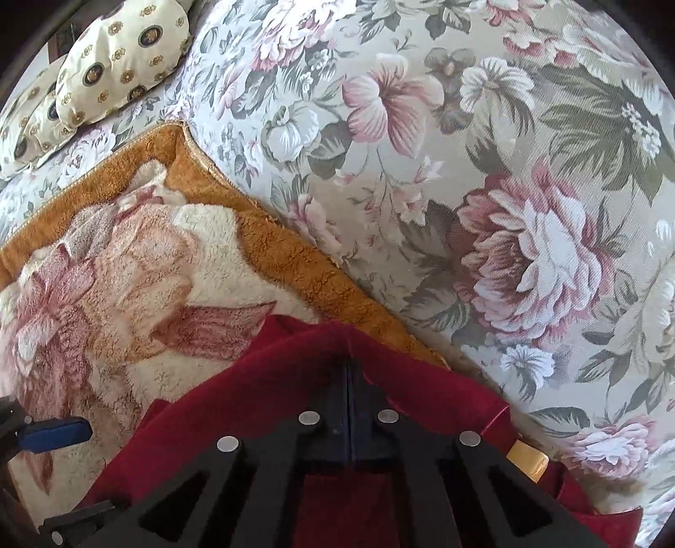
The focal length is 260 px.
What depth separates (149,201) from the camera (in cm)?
22.7

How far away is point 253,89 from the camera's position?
0.168 m

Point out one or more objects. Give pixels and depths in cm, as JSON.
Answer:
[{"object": "floral-print sofa", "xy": [485, 190], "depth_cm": 9.8}]

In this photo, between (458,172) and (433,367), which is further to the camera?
(433,367)

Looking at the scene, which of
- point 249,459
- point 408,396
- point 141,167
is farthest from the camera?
point 141,167

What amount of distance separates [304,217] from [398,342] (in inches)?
4.56

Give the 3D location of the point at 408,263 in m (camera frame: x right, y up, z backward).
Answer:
(0.039, 0.021, -0.145)

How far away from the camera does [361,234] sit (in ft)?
0.523

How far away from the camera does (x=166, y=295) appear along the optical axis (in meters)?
0.163

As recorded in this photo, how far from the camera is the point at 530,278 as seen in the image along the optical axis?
0.316 ft

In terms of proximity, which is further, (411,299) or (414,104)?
(411,299)

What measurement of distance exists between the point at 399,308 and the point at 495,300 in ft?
0.216

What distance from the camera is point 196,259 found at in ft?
0.598

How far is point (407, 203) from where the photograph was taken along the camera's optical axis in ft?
0.419

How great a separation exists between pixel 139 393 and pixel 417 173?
20.9 cm

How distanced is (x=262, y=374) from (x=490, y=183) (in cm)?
13.3

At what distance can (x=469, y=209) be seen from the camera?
0.349ft

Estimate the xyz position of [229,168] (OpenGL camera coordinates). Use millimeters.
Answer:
(-123, 146, -245)
